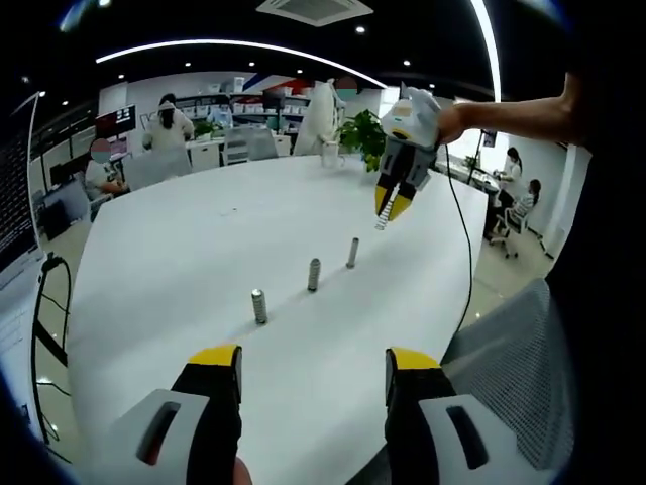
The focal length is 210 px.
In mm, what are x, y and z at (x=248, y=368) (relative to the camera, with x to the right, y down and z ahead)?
(-81, 137, 215)

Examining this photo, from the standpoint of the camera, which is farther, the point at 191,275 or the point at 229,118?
the point at 229,118

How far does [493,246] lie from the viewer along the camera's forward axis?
2347mm

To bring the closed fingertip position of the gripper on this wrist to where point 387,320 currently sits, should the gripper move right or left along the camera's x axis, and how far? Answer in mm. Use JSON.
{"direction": "right", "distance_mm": 100}

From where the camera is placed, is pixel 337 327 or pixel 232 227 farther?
pixel 232 227

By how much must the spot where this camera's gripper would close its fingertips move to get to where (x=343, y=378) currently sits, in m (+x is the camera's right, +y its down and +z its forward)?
(0.027, 0.089, 0.102)

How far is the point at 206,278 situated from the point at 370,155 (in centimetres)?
77.9

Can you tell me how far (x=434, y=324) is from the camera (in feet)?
0.944

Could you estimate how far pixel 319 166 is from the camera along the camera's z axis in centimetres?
110.9

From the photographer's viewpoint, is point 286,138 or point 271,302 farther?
point 286,138

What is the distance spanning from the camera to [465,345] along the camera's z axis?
0.238 meters

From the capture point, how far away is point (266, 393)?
193 millimetres

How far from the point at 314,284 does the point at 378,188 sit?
182 mm

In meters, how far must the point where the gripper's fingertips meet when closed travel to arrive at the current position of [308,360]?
0.141

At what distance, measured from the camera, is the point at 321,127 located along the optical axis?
1.469 metres

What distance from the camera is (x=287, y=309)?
29.9 centimetres

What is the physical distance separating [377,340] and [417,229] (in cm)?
40.3

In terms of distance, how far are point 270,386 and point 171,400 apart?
18.2 centimetres

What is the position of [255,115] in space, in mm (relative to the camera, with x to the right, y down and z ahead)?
(-1595, -3521, 4545)

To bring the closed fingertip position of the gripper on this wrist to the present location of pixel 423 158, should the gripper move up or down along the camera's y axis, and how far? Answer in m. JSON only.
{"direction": "up", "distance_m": 0.195}

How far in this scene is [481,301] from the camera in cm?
144.5

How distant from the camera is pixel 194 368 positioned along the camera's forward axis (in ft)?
0.242

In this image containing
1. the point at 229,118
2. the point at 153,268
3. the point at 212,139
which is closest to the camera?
the point at 153,268

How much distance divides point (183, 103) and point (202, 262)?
18.665 ft

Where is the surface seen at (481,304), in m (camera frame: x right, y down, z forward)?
(1.432, 0.458, 1.413)

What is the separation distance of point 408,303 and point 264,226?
1.163 feet

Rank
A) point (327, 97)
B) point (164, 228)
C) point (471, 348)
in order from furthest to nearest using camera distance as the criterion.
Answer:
1. point (327, 97)
2. point (164, 228)
3. point (471, 348)
